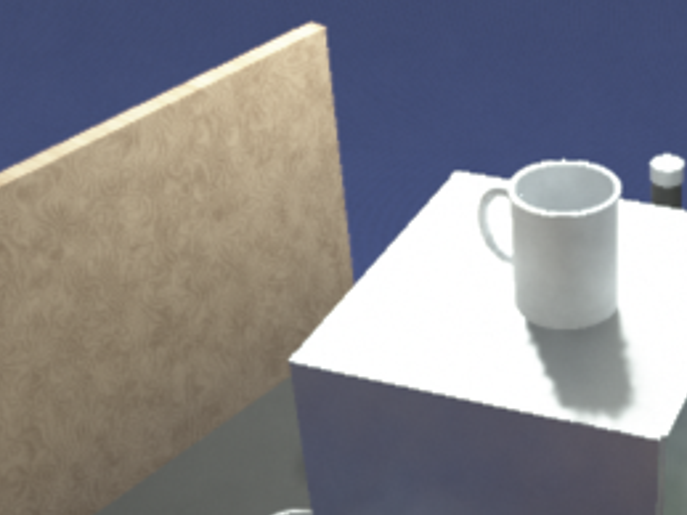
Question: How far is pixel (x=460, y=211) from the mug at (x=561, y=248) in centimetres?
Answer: 21.4

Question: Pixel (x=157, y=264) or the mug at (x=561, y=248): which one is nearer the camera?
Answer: mug at (x=561, y=248)

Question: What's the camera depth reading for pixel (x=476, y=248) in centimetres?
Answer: 125.2

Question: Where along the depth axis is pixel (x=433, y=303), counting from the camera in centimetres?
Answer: 118.7

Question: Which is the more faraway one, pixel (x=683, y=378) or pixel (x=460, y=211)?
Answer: pixel (x=460, y=211)

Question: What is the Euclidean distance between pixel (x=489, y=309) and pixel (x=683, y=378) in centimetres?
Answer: 17.2

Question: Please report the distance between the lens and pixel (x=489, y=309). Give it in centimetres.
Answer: 117.3

